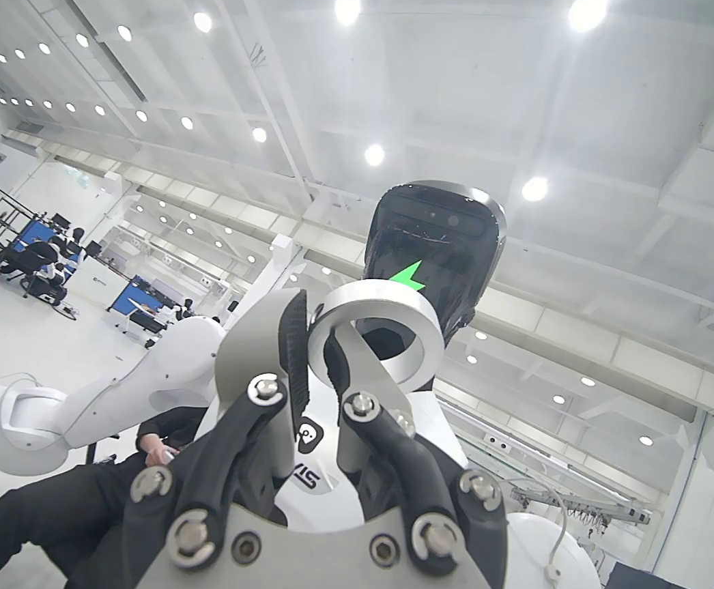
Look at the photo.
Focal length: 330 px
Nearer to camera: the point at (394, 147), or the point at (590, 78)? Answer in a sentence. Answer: Checking the point at (394, 147) against the point at (590, 78), the one with less depth is the point at (590, 78).
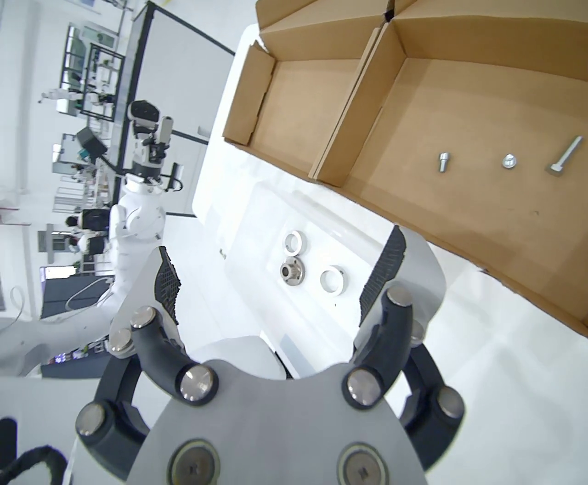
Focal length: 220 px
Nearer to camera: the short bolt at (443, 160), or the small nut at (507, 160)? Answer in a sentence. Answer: Checking the short bolt at (443, 160) against the small nut at (507, 160), the one with less depth is the small nut.
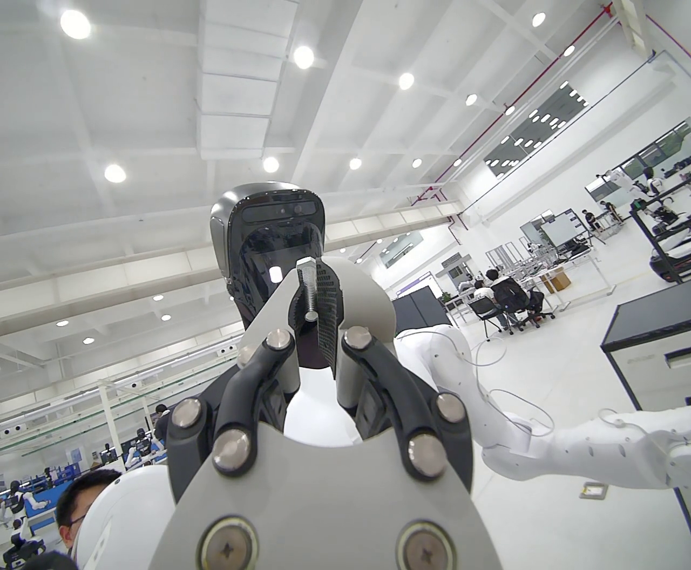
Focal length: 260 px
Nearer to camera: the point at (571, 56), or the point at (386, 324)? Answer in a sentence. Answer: Checking the point at (571, 56) against the point at (386, 324), the one with less depth is the point at (386, 324).
